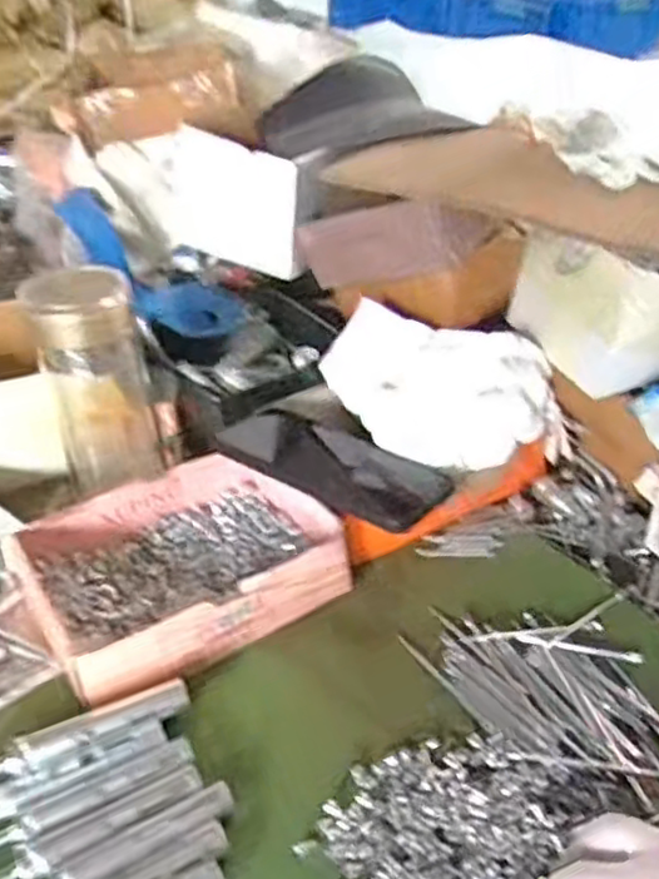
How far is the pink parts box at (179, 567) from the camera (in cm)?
54.0
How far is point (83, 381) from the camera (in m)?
0.537
